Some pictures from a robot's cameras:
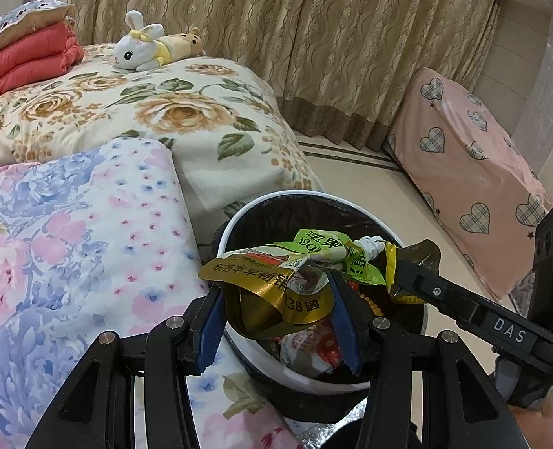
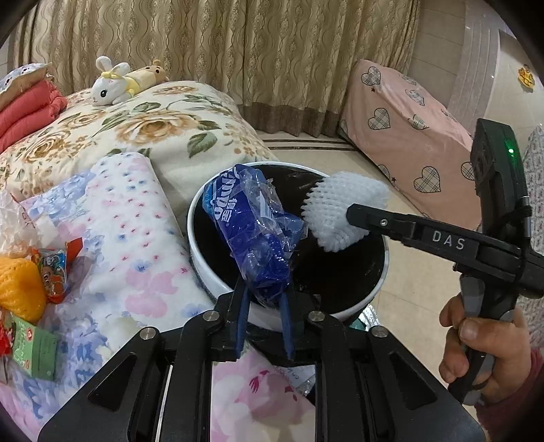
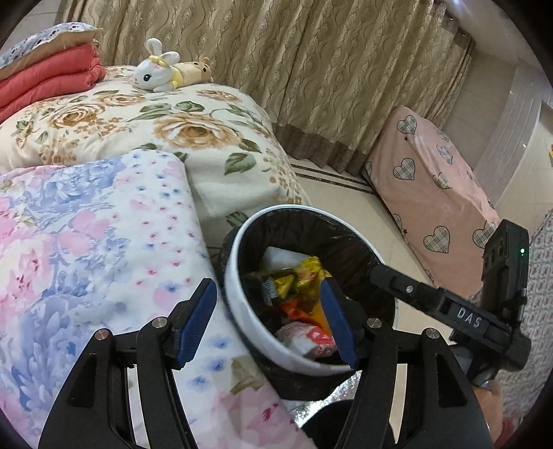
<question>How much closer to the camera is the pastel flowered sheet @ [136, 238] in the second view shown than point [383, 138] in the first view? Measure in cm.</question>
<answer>149.8 cm</answer>
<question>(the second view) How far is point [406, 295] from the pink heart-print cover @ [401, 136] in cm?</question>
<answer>~106.1 cm</answer>
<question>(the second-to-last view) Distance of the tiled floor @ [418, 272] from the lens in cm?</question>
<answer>~80.6 cm</answer>
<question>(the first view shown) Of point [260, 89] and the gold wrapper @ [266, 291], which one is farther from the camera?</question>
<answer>point [260, 89]</answer>
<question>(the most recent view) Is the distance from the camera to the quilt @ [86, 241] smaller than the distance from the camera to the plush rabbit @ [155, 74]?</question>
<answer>yes</answer>
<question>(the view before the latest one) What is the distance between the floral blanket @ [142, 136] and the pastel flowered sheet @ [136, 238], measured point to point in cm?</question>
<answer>~26.2 cm</answer>
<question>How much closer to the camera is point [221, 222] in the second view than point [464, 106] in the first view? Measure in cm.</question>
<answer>99.5 cm</answer>
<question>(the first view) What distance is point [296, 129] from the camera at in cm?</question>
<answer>~163.0 cm</answer>
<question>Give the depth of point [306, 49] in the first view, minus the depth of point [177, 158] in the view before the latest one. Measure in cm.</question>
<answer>81.1 cm</answer>
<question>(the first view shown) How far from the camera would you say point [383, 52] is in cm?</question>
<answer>~119.3 cm</answer>
